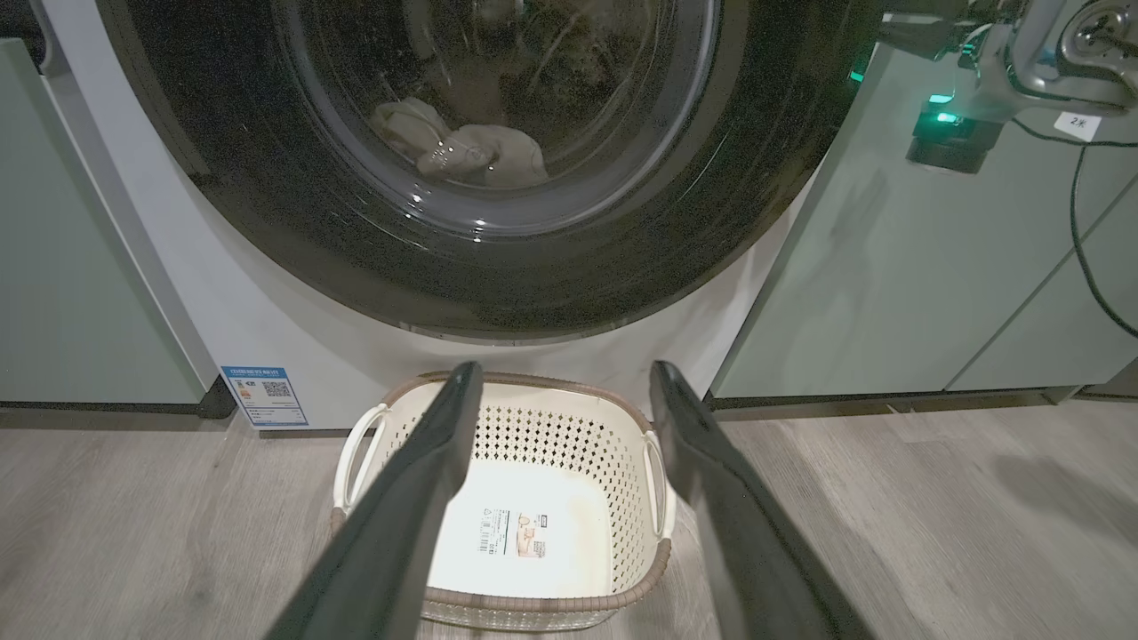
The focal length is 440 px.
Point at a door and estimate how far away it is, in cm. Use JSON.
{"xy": [355, 249], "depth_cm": 35.9}
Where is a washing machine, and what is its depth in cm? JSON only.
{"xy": [222, 293], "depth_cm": 39.4}
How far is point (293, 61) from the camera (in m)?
0.298
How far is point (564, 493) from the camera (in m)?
0.535
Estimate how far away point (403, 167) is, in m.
0.407
